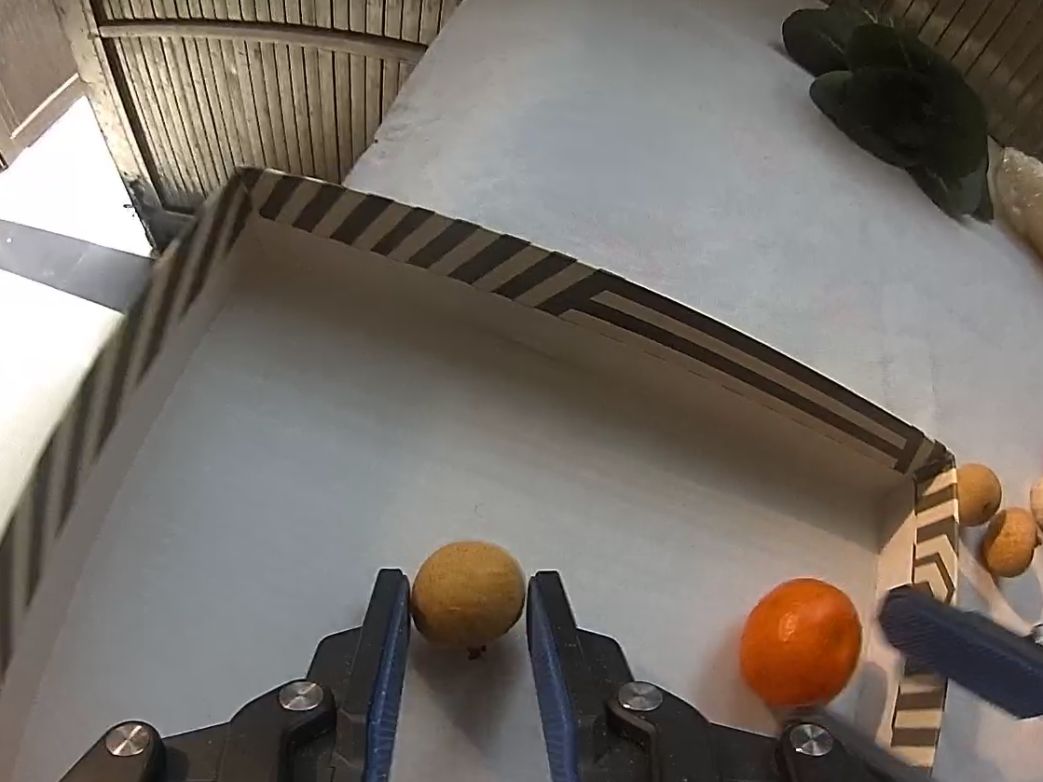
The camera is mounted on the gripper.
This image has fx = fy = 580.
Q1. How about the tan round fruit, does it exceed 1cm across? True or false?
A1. true

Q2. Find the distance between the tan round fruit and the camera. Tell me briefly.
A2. Maybe 11.2cm.

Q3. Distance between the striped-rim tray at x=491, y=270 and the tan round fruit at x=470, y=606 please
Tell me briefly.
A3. That's roughly 8.2cm.

